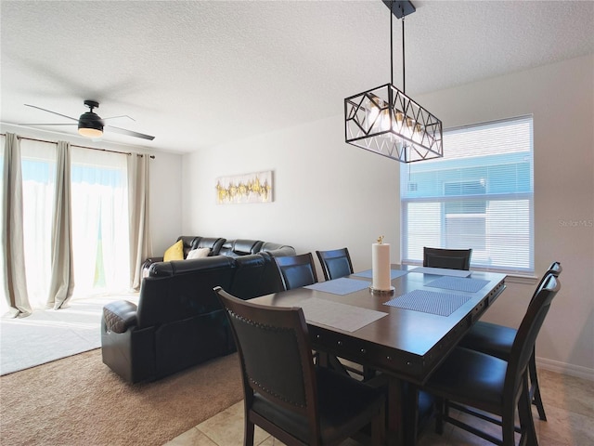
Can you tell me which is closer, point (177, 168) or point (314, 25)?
point (314, 25)

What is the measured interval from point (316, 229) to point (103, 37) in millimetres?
2877

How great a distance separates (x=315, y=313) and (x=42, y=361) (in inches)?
111

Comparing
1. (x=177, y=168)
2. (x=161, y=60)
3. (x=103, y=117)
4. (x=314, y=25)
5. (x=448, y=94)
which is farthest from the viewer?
(x=177, y=168)

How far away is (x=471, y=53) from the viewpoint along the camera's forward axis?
2357 mm

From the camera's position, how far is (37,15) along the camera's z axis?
1.92 metres

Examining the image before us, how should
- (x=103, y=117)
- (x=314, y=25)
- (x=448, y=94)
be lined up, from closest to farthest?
(x=314, y=25) < (x=448, y=94) < (x=103, y=117)

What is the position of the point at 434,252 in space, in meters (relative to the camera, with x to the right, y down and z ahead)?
(1.27, 0.27, 2.78)

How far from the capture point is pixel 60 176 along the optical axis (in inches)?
173

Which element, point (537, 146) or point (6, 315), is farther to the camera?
point (6, 315)

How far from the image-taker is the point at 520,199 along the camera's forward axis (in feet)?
8.96

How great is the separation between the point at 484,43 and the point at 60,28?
3.00 metres

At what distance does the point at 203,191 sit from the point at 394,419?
5230 millimetres

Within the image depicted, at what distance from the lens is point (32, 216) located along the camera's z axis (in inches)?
167

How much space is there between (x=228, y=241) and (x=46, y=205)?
2629mm

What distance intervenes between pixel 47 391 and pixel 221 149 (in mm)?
4097

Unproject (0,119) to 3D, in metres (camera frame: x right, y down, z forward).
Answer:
(-3.87, -1.35, 3.93)

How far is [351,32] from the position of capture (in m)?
2.09

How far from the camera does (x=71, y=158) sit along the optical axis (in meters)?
4.58

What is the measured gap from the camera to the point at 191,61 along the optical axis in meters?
2.49

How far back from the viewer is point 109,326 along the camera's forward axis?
241 cm

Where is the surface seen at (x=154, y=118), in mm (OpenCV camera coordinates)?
(-1845, -1352, 3900)

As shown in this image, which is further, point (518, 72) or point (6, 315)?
point (6, 315)
